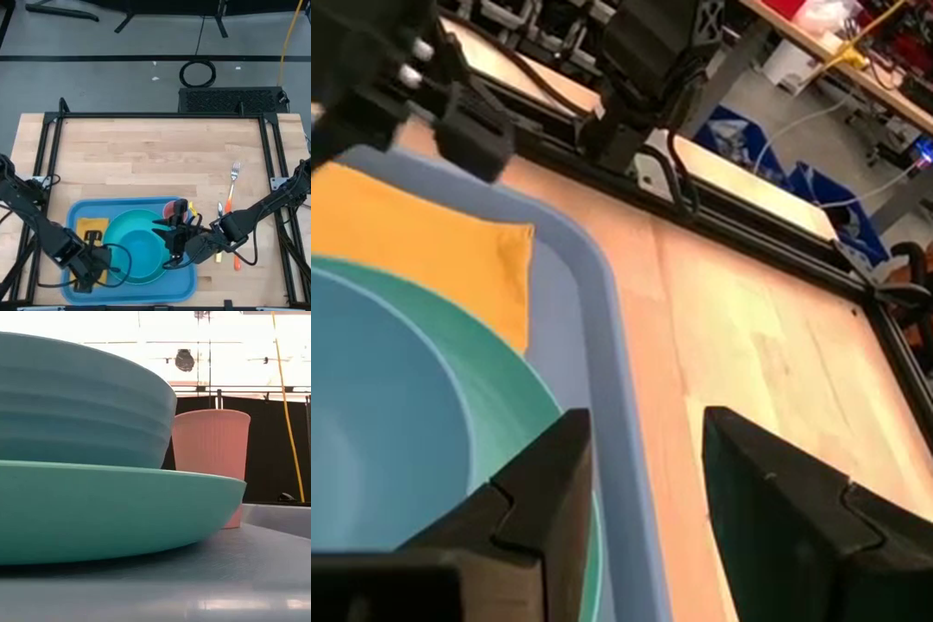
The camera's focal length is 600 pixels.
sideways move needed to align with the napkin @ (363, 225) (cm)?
left: 15.0 cm

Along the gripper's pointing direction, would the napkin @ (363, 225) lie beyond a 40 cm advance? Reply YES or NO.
NO

